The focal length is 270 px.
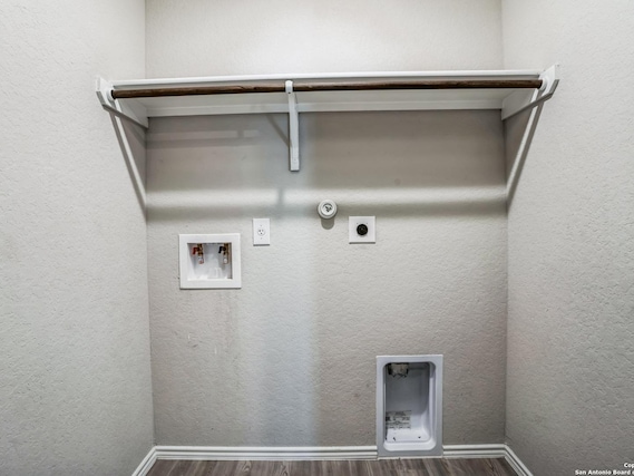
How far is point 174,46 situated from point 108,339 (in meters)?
1.33

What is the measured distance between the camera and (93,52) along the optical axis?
978 millimetres

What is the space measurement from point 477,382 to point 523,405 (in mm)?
178

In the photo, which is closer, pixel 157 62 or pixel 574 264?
pixel 574 264

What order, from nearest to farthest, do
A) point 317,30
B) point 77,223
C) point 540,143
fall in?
point 77,223 → point 540,143 → point 317,30

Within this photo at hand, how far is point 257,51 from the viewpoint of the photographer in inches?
50.5

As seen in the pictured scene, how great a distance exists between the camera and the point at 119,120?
1.11m

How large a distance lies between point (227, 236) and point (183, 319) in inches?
17.9

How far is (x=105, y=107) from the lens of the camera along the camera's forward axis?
103 centimetres

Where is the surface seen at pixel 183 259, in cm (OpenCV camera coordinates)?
(-63, 10, 129)

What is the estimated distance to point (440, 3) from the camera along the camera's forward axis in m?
1.28

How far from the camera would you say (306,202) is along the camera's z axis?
1294mm

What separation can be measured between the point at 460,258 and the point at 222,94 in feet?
4.13

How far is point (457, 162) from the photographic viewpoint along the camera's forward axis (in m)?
1.29

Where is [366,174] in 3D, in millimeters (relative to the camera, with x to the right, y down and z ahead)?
(230, -299, 1292)

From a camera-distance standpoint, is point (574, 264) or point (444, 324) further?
point (444, 324)

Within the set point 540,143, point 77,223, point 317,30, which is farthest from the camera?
point 317,30

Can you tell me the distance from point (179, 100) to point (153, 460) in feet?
5.46

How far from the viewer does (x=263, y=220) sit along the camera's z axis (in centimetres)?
129

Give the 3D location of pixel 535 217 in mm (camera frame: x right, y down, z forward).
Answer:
(882, -80, 1113)

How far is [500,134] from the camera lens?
1289mm

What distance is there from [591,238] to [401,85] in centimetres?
81

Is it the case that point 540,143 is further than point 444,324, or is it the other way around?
point 444,324
